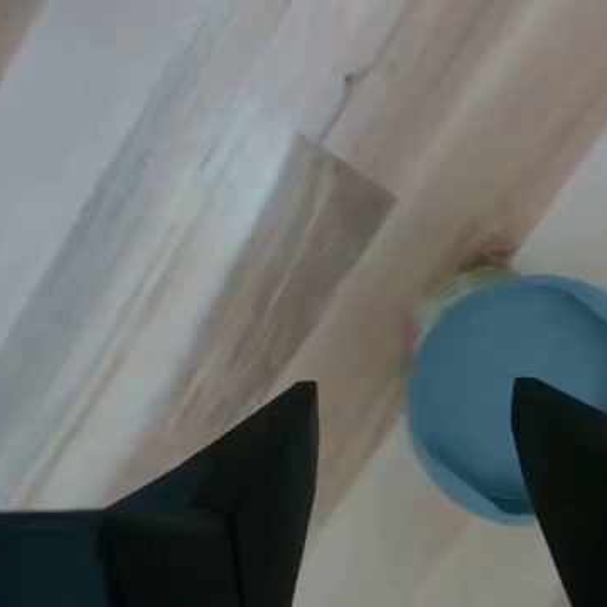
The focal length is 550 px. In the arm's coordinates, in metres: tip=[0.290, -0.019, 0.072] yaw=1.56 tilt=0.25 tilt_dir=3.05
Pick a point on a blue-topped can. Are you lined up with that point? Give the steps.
Blue-topped can: at (488, 368)
Where the gripper would land: (402, 375)
Offset right in the picture ~ 0.022 m
Offset up in the picture ~ 0.000 m
Picture right, in the arm's axes = (cos(yaw), sin(yaw)) = (cos(1.56), sin(1.56)) = (0.011, 1.000)
Picture up, in the arm's axes = (-sin(yaw), cos(yaw)) = (-1.000, 0.011)
Move = offset right * picture right + offset up * picture up = 0.022 * (0.011, 1.000) + 0.000 * (-1.000, 0.011) = (0.000, 0.022) m
Goal = tip + move = (0.290, -0.019) + (0.000, 0.022) = (0.290, 0.003) m
Length of the move = sqrt(0.000**2 + 0.022**2) = 0.022 m
Lined up (within 0.02 m)? 0.022 >= 0.02, so no
